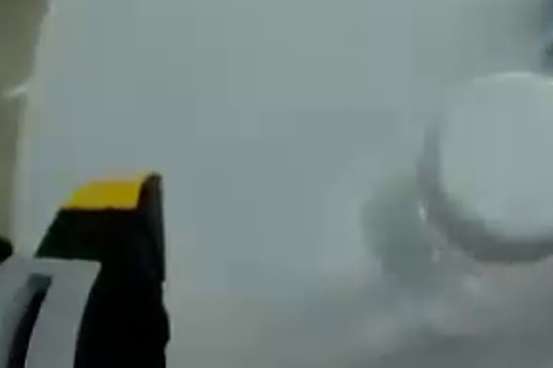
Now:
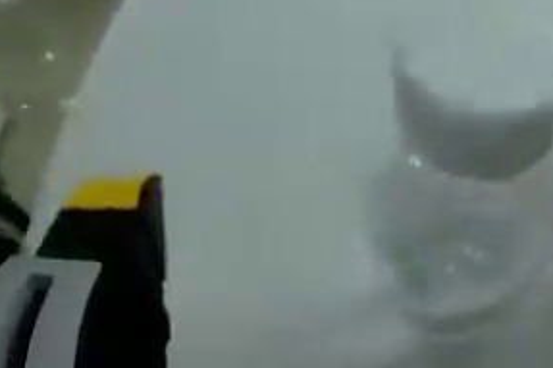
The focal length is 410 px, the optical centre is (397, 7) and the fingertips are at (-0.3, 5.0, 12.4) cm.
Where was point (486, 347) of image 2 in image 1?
[479, 329]
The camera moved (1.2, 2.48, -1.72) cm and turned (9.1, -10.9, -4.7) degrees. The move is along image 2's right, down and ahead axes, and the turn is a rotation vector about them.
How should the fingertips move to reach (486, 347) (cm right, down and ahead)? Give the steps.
In image 1: (479, 329)
Lens distortion: significant, but it mostly cancels in the depth
Without the rotation = (479, 329) rotated by (-9.1, 10.9, 4.7) degrees = (549, 486)
Shift in y = 486 - 347 = 139 px
Pixels from centre = 486 - 7 = 479 px
Depth = (focal length * move down - pixels from centre * move ahead) / shift = (410 * 2.48 - 479 * (-1.72)) / 139 = (1016.8 - (-823.88)) / 139 = 1840.68 / 139 = 13.2 cm
Right of the camera ≈ 4.0 cm
Down from the camera ≈ 15.1 cm
From the fingertips = (right, down, depth) - fingertips = (4.0, 15.1, 13.2) - (-0.3, 5.0, 12.4) = (4.3, 10.1, 0.8) cm
Between the fingers? no
